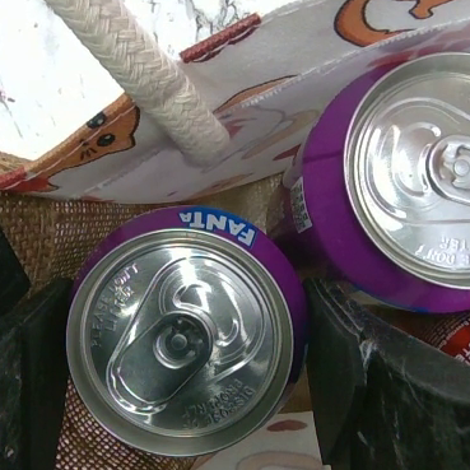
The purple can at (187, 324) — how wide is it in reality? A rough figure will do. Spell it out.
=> Six centimetres
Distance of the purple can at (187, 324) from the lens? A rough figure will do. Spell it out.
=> Twelve centimetres
